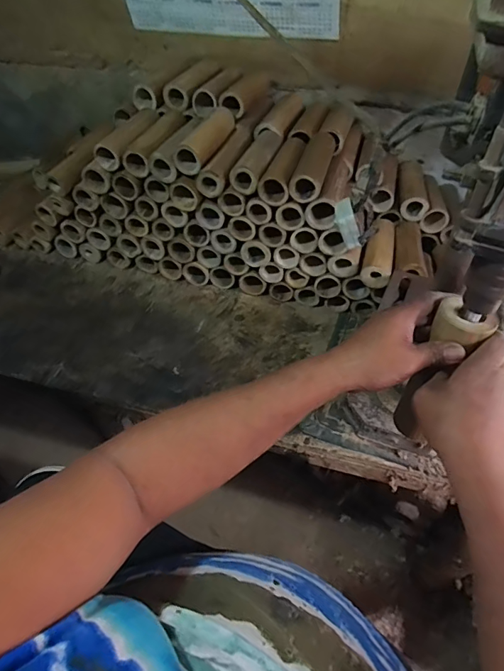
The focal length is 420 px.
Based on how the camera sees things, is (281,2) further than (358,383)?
Yes

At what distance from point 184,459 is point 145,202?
1.975ft

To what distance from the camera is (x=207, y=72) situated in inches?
35.87

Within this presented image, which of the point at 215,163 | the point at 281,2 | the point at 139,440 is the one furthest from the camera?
the point at 281,2

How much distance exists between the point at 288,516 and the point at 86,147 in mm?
977

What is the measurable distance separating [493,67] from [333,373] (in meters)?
0.255

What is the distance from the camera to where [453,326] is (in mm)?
396

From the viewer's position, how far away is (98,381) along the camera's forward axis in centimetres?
75.6

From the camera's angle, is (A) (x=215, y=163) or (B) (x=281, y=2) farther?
(B) (x=281, y=2)

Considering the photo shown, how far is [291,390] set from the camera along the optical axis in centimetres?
39.8

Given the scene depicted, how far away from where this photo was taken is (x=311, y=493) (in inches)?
44.68

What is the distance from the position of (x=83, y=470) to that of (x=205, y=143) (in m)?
0.600

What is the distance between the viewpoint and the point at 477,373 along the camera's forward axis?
37.5 cm

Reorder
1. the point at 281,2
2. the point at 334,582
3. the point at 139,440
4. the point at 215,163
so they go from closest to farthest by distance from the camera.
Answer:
the point at 139,440 < the point at 215,163 < the point at 281,2 < the point at 334,582

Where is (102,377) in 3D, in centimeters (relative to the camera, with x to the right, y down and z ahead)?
(-26.8, 7.6, 76.0)

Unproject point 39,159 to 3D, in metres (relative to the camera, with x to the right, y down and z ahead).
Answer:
(-0.592, -0.489, 1.182)

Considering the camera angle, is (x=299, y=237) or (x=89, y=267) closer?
(x=299, y=237)

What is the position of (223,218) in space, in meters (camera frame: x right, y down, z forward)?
(-0.053, -0.219, 0.795)

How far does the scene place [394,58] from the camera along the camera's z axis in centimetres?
85.2

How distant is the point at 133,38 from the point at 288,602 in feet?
3.935

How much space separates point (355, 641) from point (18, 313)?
817 mm

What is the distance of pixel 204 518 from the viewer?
110.8cm

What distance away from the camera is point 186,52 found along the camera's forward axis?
1.002 m
